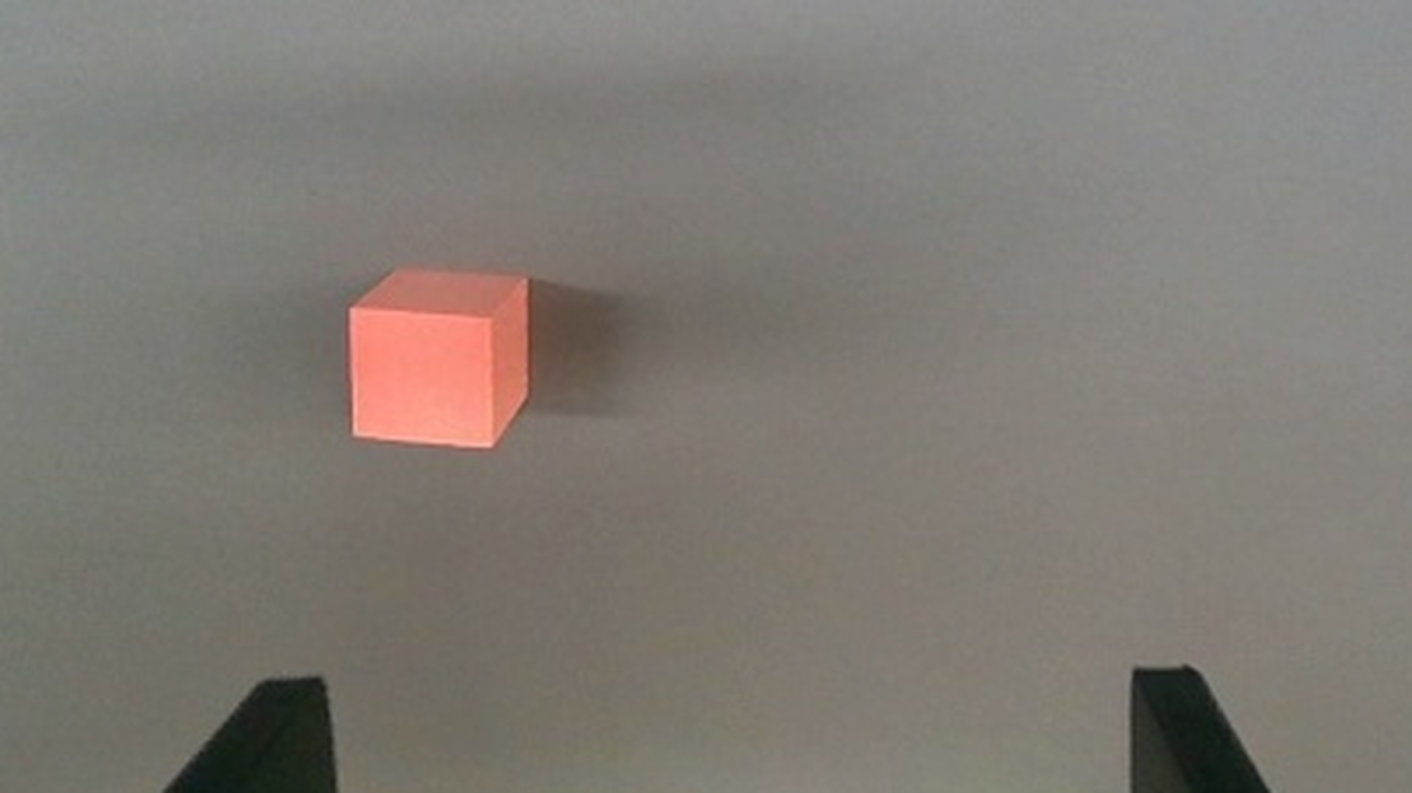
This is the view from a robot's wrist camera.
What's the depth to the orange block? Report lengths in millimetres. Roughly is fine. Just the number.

574

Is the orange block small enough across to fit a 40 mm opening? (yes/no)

no

